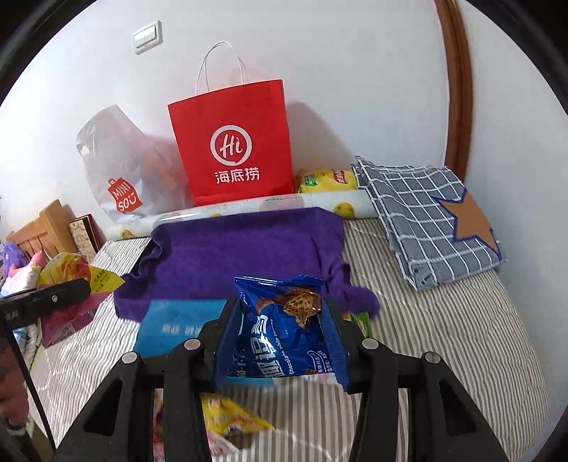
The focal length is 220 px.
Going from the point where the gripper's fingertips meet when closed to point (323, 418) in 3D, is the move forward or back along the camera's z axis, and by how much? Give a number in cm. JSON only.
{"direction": "forward", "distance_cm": 3.4}

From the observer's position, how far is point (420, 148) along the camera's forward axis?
1.526 feet

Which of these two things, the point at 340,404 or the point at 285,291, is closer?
the point at 285,291

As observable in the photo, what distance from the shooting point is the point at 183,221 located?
0.41 meters

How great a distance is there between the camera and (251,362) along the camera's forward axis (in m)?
0.10

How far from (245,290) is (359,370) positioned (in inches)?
2.88

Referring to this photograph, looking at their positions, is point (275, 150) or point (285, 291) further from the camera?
point (275, 150)

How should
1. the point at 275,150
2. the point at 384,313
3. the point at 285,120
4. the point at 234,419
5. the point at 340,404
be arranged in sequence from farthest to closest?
the point at 275,150 > the point at 285,120 > the point at 384,313 > the point at 340,404 > the point at 234,419

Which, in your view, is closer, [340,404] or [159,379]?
[159,379]

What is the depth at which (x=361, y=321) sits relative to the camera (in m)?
0.22

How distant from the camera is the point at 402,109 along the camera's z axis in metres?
0.41

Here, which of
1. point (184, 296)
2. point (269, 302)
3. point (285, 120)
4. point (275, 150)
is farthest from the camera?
point (275, 150)

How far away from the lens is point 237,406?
0.448ft

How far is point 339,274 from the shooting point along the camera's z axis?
26.4cm

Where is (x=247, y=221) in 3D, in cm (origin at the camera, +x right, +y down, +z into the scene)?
(-6.2, -4.7, 40.4)

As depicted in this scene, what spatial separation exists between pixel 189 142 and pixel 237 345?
413 mm

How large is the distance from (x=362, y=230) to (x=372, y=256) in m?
0.07

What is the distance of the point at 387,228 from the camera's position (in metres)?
0.34

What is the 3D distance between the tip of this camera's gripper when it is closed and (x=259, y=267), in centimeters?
20.9

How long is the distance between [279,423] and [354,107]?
0.60 meters

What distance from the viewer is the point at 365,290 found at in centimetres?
25.7

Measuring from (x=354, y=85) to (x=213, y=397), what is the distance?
0.60 meters

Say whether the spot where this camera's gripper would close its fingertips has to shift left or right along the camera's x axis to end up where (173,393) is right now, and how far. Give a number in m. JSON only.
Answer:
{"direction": "left", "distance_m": 0.032}

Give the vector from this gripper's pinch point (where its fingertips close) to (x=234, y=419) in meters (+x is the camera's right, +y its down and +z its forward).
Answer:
(-0.039, 0.105, 0.006)

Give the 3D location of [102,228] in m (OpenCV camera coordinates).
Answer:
(-0.721, -0.077, 0.666)

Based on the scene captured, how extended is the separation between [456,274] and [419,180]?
0.25 metres

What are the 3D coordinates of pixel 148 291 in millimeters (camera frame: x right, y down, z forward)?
(-221, 75, 315)
